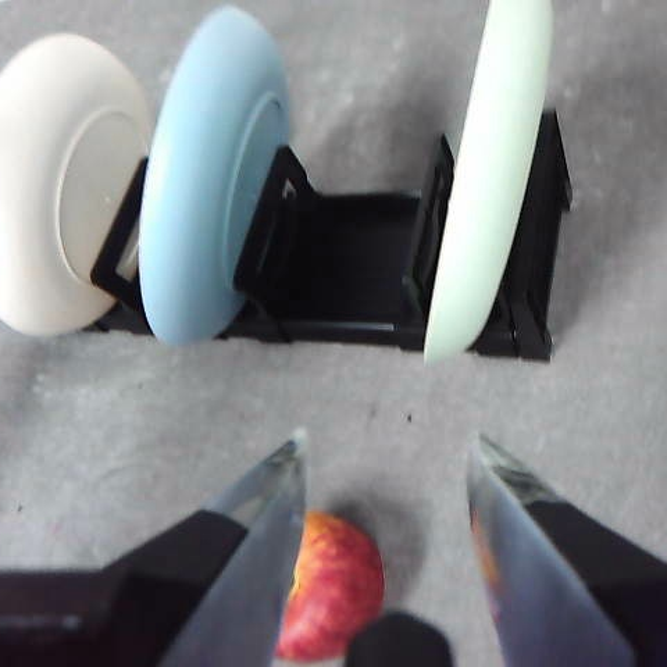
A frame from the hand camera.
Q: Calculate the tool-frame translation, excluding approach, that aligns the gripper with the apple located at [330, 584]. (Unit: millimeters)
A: Left by 27 millimeters and down by 142 millimeters
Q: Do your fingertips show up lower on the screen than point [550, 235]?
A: Yes
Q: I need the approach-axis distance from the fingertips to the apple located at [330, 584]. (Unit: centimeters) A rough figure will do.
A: Approx. 11 centimeters
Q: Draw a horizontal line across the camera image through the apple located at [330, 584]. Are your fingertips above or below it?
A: Above
